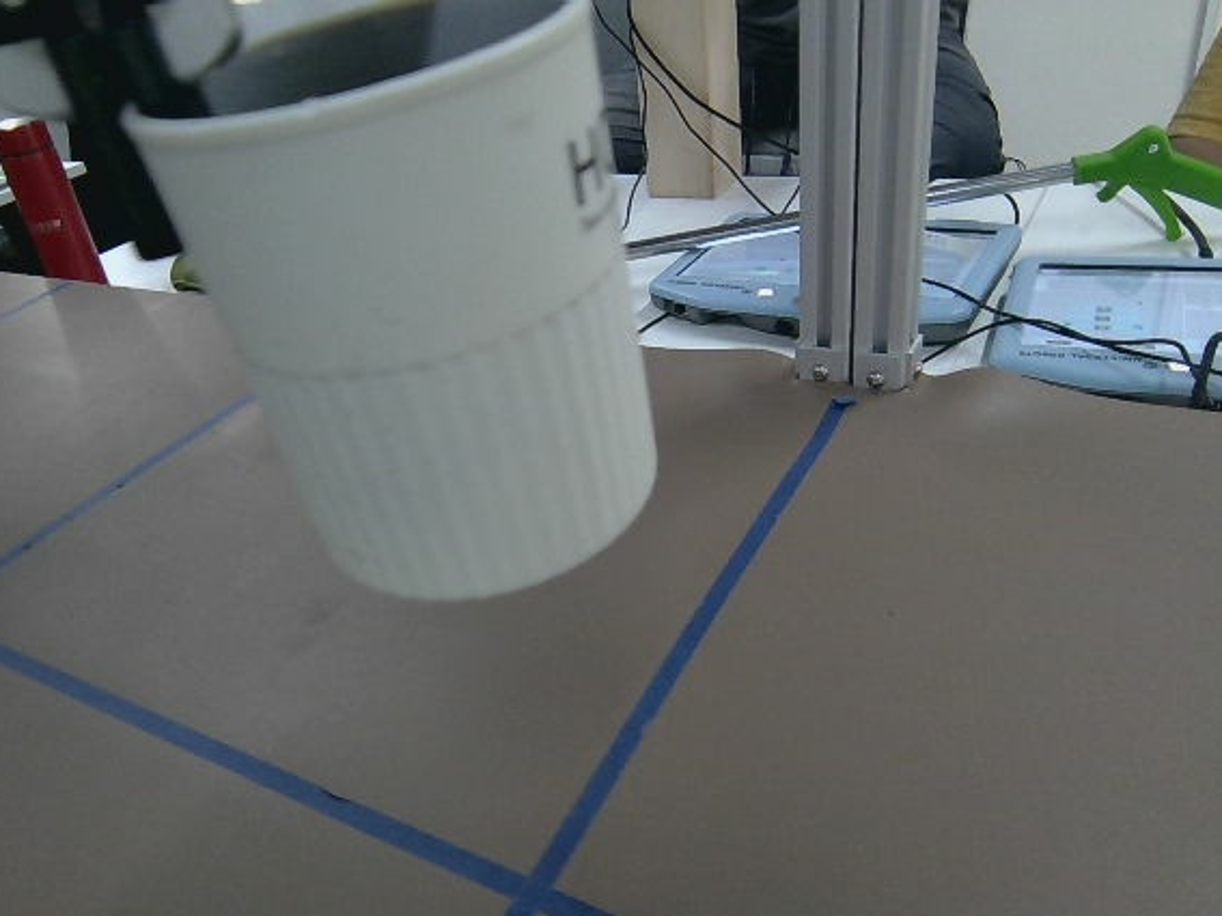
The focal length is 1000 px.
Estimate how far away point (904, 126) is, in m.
0.501
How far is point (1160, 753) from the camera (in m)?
0.353
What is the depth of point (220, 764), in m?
0.416
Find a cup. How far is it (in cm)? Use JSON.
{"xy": [393, 205], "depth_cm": 16.2}
